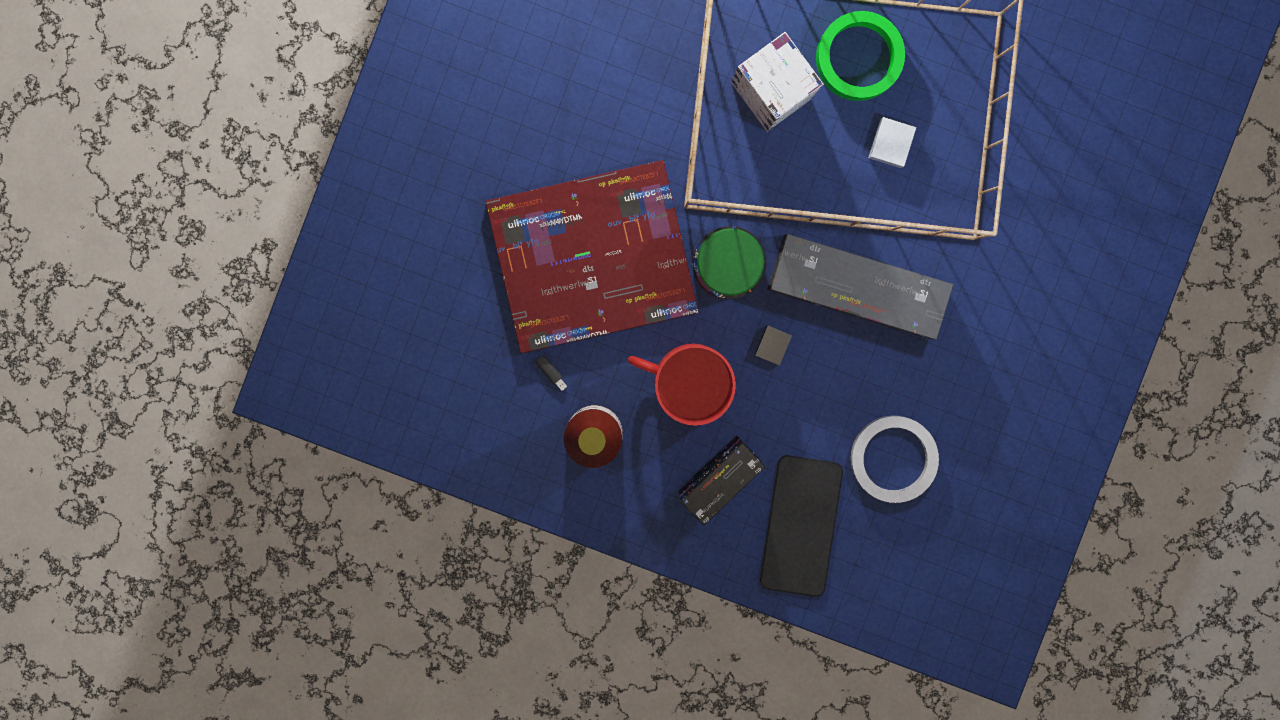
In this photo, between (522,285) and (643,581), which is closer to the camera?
(522,285)

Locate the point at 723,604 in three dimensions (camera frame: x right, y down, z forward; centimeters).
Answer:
(12.0, 35.0, 356.3)

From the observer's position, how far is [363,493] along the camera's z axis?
3.56m

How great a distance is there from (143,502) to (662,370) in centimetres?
97.8

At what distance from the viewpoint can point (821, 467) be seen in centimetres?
294.4

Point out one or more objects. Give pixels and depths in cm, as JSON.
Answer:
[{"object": "box", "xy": [720, 480], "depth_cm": 278.3}]

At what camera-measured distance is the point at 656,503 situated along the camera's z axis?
9.689 feet

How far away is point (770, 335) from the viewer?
2924mm

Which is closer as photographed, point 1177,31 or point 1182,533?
point 1177,31

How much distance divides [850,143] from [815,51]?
11.6cm

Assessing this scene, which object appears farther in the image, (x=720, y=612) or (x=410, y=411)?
(x=720, y=612)

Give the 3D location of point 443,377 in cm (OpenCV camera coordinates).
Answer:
(-23.3, 2.1, 295.0)

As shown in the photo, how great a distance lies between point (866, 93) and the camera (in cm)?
289.5

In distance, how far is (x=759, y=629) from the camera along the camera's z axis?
11.692 ft

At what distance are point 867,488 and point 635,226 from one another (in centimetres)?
41.2

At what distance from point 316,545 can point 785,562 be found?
2.901 feet

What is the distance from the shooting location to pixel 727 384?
115.99 inches

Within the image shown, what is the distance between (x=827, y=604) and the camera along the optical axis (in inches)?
116.38
